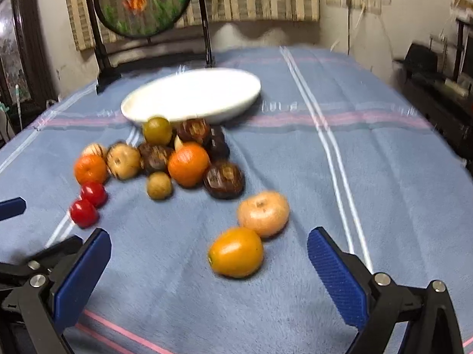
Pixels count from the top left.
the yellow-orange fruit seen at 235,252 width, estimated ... 40 millimetres
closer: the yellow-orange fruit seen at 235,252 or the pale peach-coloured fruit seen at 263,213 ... The yellow-orange fruit
